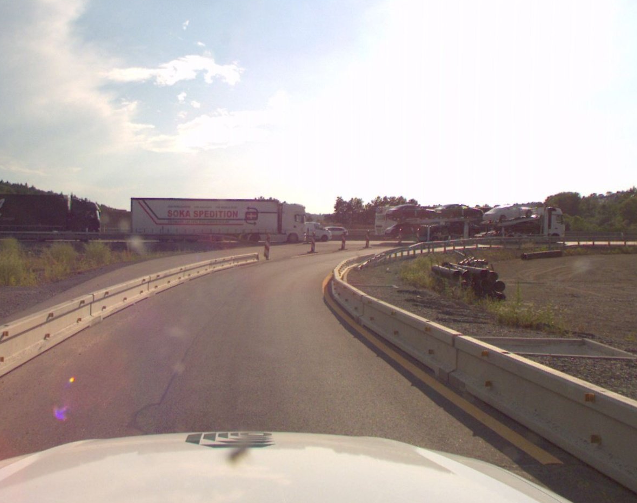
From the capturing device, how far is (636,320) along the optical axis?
13.0 metres

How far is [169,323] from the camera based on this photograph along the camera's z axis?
889 cm

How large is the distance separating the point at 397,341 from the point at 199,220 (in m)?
41.5

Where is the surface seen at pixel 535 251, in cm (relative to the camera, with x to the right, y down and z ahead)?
(1738, -9, 4841)

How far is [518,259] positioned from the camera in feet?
148

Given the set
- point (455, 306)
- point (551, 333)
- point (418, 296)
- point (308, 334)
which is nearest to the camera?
point (308, 334)

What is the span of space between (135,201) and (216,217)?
748 centimetres

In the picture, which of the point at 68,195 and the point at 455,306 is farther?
the point at 68,195

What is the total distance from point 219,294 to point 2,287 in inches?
263

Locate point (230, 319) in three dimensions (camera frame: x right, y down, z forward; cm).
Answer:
(-169, 123, 965)

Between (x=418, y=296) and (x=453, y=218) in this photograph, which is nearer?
(x=418, y=296)

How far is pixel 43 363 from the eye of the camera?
578cm

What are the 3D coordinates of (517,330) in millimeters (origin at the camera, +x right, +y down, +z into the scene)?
(3161, 1277, 9589)

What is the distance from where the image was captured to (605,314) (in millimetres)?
14075

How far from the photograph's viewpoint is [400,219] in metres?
54.9

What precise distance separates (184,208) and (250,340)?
4060cm

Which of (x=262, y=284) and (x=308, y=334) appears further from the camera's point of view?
(x=262, y=284)

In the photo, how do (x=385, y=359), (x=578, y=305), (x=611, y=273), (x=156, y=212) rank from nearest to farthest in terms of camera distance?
(x=385, y=359) < (x=578, y=305) < (x=611, y=273) < (x=156, y=212)

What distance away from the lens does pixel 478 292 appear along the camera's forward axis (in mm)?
16959

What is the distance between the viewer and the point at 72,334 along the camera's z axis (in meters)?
7.34

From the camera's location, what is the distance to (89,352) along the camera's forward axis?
643 centimetres

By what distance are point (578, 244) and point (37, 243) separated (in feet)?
162

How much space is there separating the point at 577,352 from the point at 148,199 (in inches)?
1635
